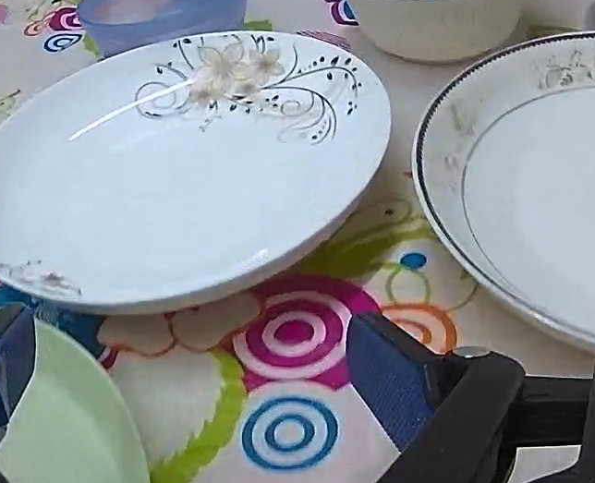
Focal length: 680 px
the surface at [158, 111] camera range - 33 cm
the surface at [142, 93] depth - 34 cm
the surface at [540, 208] depth - 25 cm
the surface at [327, 376] z distance from camera - 21 cm
